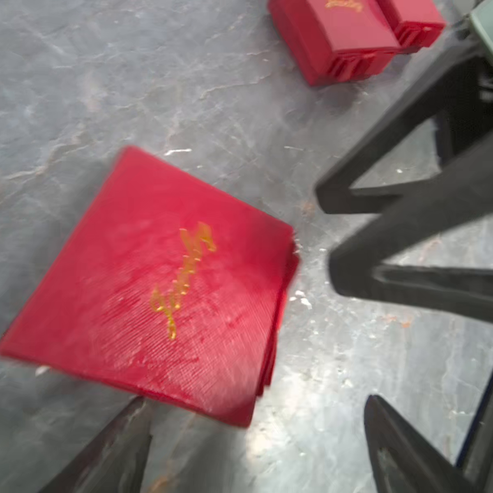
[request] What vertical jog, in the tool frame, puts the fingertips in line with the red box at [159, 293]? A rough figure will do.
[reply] 3 cm up
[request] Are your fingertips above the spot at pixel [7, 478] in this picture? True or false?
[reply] True
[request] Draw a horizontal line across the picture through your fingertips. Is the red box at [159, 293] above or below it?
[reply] Above
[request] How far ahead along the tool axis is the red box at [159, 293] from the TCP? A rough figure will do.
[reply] Approx. 2 cm
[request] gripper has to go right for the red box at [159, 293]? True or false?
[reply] False
